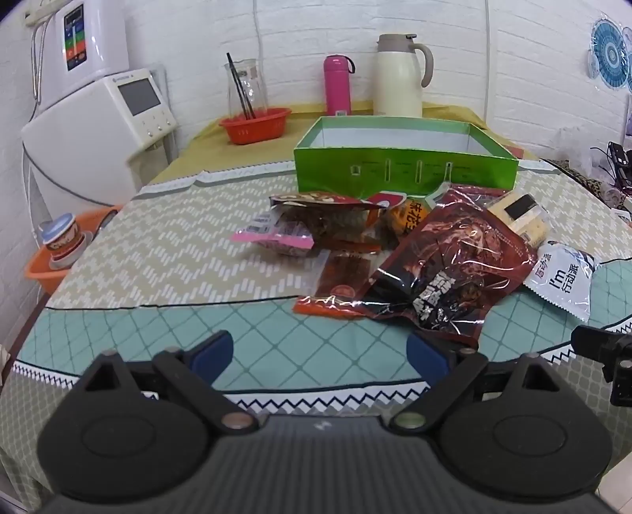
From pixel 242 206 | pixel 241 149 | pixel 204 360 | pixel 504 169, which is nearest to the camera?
pixel 204 360

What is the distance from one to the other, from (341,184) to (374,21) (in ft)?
2.035

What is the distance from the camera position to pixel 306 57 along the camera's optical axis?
65.8 cm

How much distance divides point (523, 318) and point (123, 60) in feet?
3.161

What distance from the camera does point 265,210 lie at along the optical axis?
35.9 cm

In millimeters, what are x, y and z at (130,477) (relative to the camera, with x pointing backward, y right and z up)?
(-34, -36, -40)

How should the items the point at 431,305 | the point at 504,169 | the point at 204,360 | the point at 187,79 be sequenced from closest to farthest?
the point at 204,360 → the point at 431,305 → the point at 504,169 → the point at 187,79

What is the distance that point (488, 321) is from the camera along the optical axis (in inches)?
7.86

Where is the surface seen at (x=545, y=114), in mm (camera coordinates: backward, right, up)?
(-722, 777, 525)

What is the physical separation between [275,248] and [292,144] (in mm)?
406

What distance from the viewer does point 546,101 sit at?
691mm

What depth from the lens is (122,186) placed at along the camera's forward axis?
1.981 ft

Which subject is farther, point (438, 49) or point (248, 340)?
point (438, 49)

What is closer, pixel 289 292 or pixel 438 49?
pixel 289 292

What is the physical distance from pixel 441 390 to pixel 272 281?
20.1cm

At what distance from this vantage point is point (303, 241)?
239 mm

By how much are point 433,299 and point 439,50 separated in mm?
815

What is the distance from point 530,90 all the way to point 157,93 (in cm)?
116.7

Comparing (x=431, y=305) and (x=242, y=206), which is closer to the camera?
(x=431, y=305)

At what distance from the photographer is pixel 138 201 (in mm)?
445

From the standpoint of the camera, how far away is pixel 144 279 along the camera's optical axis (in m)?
0.269

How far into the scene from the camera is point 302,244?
23.7cm

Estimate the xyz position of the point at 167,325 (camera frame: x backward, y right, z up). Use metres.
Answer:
(-0.218, -0.133, -0.053)
